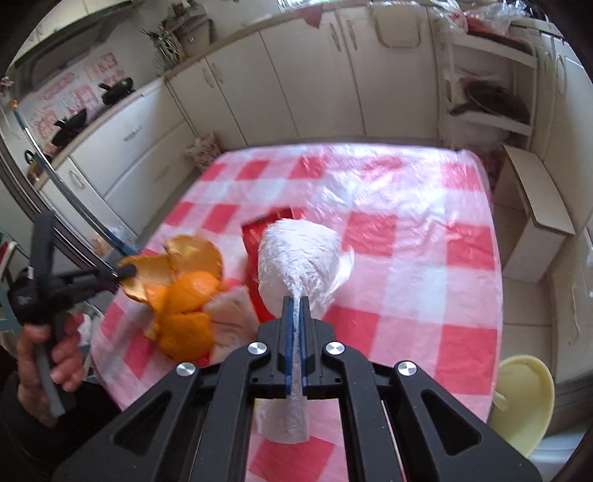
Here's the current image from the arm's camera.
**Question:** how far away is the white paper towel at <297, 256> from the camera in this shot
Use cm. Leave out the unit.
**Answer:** 14.8

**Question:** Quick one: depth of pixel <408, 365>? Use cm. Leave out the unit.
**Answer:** 6.7

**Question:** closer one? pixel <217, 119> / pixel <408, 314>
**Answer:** pixel <408, 314>

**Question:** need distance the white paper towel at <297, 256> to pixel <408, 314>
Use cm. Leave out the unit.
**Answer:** 10.8

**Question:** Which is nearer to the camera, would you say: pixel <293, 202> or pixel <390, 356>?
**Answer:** pixel <390, 356>

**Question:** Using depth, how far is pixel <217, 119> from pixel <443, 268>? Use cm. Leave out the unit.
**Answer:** 145.9

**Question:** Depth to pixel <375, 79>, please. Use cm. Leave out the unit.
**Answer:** 73.4

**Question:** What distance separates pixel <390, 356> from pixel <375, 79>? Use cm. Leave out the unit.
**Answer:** 103.0

